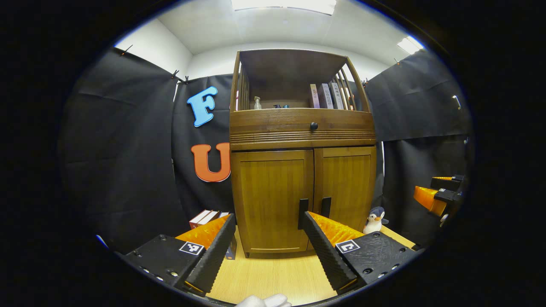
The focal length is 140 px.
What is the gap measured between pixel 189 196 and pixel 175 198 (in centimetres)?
14.3

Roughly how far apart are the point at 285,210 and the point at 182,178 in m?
0.837

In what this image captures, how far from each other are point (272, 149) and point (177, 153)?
81.7 centimetres

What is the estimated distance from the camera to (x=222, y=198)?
911 millimetres

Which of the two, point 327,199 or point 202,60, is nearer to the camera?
point 327,199

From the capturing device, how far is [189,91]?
3.002 feet

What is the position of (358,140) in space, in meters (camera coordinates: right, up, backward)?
(0.333, 0.064, -0.441)

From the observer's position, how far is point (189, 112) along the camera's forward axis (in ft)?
2.990

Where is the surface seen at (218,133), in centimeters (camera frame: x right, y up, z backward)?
(-38.5, 17.5, -93.0)

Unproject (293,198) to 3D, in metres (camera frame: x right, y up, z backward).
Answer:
(0.079, -0.176, -0.458)

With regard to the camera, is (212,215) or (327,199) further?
(212,215)

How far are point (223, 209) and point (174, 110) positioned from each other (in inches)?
38.74

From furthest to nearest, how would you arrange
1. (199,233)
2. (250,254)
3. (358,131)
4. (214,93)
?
(214,93) > (250,254) > (358,131) > (199,233)

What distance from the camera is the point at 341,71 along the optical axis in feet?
2.040

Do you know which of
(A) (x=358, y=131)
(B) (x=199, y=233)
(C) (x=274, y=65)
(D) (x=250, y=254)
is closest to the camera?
(B) (x=199, y=233)

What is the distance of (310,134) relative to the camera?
451mm

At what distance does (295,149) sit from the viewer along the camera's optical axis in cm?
45.4

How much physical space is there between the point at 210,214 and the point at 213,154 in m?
0.508

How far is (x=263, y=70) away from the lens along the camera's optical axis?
669 millimetres

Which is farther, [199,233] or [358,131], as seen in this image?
[358,131]

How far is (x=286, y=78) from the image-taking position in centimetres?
76.7

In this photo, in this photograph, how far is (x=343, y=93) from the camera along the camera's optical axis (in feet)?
2.196
